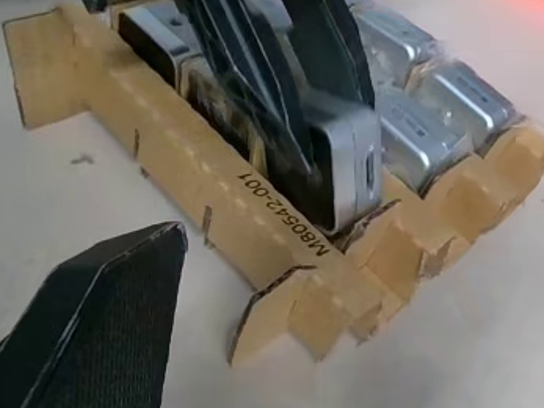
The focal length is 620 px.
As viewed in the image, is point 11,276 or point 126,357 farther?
point 11,276

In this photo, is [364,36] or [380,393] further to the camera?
[364,36]

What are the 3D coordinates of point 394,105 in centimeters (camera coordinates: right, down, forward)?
(5.0, -4.0, 24.8)

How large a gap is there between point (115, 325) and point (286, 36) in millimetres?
192

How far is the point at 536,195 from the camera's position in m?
0.303

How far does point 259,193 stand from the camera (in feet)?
0.719

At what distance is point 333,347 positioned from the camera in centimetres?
22.2

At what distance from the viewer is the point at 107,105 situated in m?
0.255

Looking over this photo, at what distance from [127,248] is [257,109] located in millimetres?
125

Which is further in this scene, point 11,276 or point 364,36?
point 364,36

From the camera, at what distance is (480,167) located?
251 millimetres

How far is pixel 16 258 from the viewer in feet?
0.746

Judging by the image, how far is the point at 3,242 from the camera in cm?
23.1

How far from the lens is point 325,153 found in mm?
202

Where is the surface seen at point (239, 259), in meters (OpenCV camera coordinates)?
(-0.012, 0.020, 0.233)

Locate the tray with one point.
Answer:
(306, 256)

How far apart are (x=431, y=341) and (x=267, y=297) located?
75 mm

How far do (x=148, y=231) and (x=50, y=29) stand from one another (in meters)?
0.180
